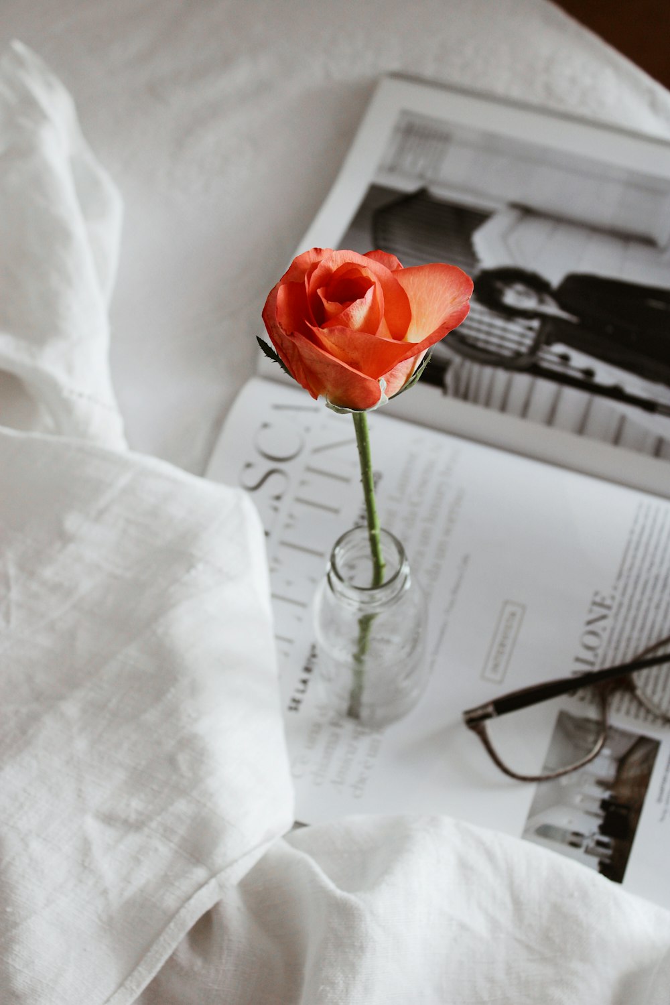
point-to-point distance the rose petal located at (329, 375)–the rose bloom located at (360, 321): 2 centimeters
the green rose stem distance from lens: 45 centimeters
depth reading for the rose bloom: 36 centimeters
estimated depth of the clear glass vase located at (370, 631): 51 centimeters
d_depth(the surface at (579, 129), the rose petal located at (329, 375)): 32 centimeters
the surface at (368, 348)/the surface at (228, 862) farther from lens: the surface at (228, 862)
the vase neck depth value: 52 centimeters
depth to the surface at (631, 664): 54 centimeters
